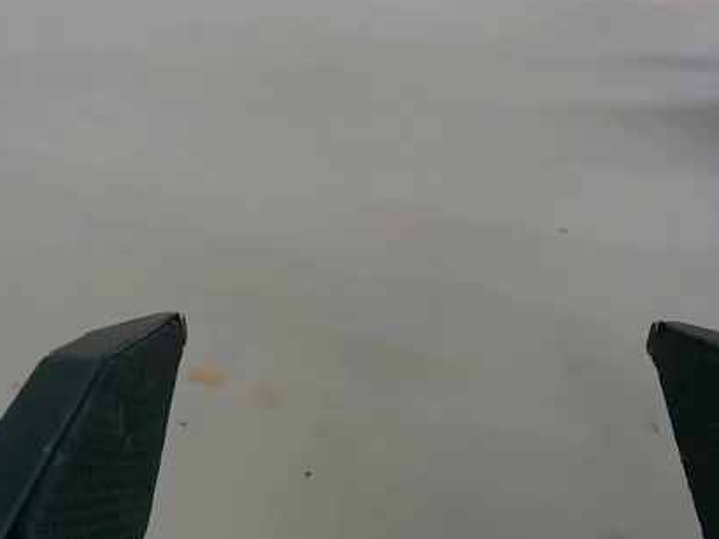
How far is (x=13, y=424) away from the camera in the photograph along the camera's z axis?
2.55 inches

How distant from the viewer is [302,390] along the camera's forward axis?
0.465 ft

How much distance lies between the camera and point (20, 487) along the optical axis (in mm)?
58

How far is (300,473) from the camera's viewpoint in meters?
0.124

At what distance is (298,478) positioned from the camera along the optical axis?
4.83 inches

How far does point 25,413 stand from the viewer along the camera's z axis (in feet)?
0.216
